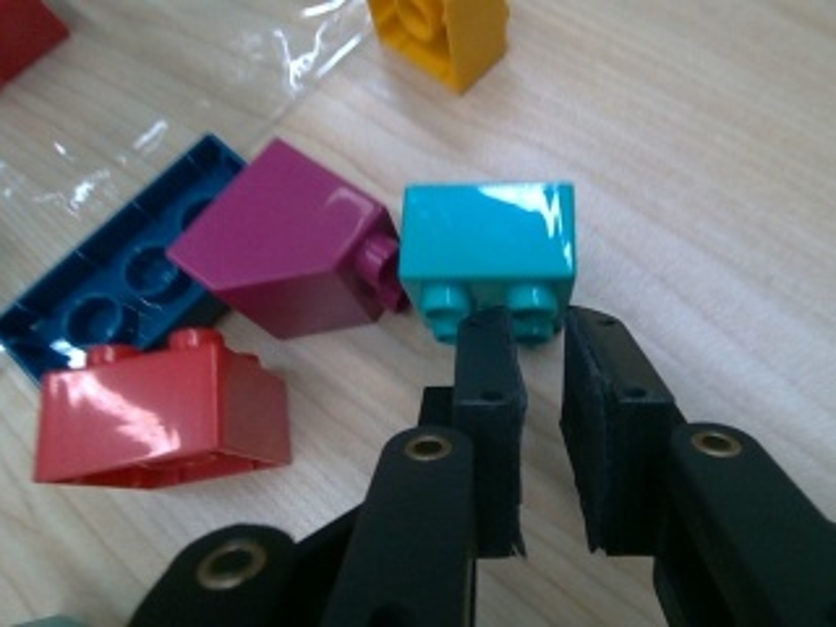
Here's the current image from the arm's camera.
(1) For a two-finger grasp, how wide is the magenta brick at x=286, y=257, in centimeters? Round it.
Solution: 4 centimeters
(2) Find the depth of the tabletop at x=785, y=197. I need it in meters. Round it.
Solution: 0.14 meters
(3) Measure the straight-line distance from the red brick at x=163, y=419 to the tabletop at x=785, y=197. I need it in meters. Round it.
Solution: 0.14 meters
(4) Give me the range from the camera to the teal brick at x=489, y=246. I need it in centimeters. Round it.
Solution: 10 centimeters
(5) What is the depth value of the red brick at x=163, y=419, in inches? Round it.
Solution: 4 inches
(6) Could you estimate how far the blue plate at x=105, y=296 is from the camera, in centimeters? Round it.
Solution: 12 centimeters
